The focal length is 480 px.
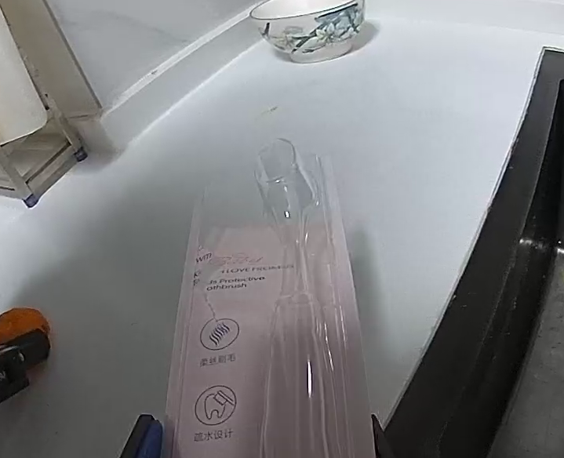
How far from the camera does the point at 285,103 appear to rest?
409 mm

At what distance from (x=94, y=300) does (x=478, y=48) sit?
15.89 inches

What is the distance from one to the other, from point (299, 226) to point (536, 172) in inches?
7.15

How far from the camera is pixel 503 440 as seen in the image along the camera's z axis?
1.085ft

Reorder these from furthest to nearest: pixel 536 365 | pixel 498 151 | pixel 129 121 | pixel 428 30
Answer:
pixel 428 30, pixel 129 121, pixel 536 365, pixel 498 151

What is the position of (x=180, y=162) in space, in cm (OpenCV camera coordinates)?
(-8.0, -5.4, 37.8)

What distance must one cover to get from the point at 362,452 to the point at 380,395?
90mm

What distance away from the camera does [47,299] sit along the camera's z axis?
0.960 feet

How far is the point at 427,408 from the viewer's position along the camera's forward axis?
176 millimetres

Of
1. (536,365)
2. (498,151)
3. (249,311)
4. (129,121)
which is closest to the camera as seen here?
(249,311)

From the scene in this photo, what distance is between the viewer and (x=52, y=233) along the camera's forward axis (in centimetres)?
35.6

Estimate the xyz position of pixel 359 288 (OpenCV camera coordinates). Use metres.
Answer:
(0.038, 0.029, 0.233)

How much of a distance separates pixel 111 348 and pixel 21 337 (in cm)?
5.2

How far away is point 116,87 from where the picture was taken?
1.394 ft

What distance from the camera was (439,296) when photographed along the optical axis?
21.7cm

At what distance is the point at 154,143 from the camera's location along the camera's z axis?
41.9 cm

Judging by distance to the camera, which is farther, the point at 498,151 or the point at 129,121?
the point at 129,121

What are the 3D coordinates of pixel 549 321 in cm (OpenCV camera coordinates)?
(25.5, 7.6, 40.2)

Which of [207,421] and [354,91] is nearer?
[207,421]

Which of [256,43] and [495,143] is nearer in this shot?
[495,143]

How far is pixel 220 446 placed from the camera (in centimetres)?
10.7

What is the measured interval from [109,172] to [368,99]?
8.92 inches

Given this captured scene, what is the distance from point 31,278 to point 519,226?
0.322 metres
